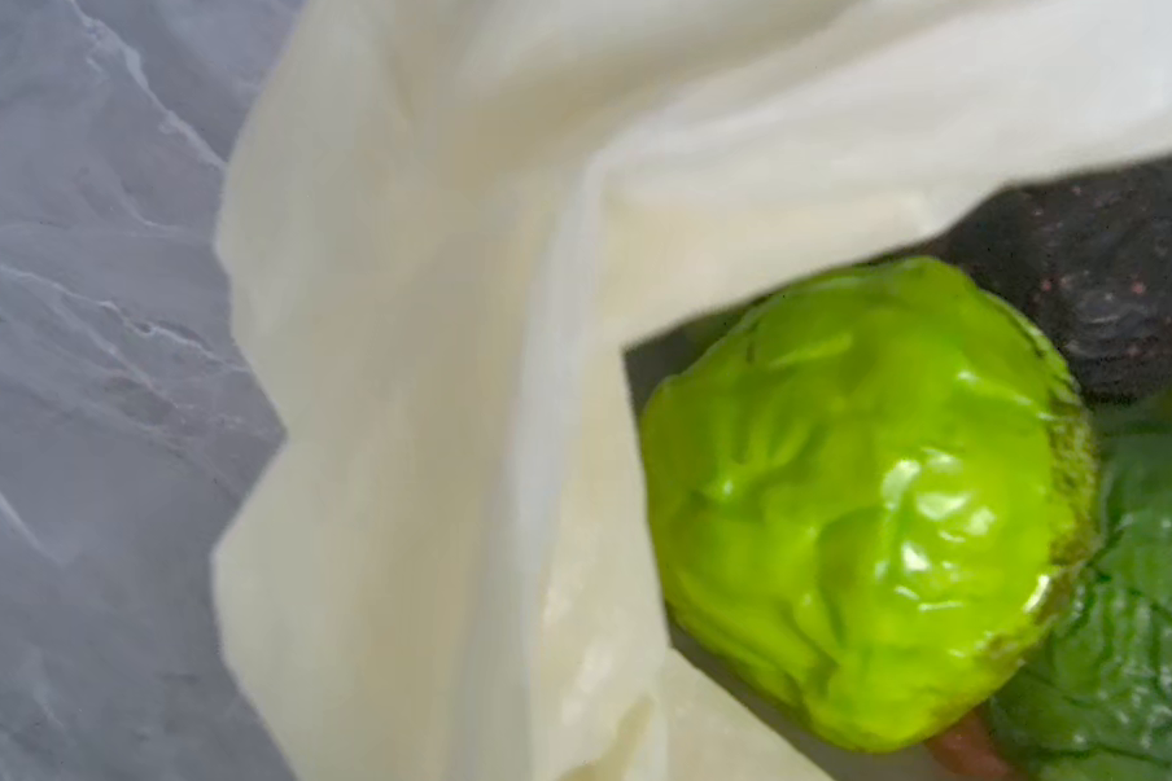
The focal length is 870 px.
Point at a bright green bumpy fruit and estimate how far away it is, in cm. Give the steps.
Location: (866, 513)
Edges: (726, 666), (1015, 312)
Span in pixels = sqrt((1015 - 726)**2 + (666 - 312)**2) = 457 px
True span ~ 6.3 cm
Depth = focal length * true span / span in pixels = 870 * 6.3 / 457 = 12.0 cm
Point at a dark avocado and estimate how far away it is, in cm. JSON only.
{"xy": [1149, 271], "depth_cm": 15.3}
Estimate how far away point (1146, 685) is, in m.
0.14
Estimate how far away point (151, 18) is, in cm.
19.2
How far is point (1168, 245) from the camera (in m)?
0.15
